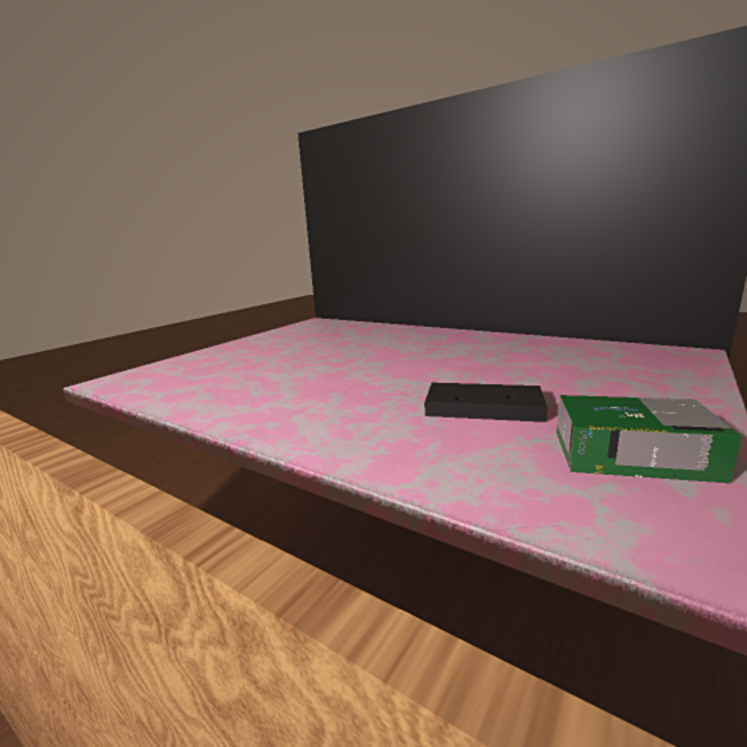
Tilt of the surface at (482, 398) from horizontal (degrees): 1
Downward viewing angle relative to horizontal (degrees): 18
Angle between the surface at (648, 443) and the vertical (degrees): 0
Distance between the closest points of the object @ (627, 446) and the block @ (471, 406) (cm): 3.4
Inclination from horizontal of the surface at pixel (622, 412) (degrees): 0
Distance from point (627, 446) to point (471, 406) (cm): 21.0
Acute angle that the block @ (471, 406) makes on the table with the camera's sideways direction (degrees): 14
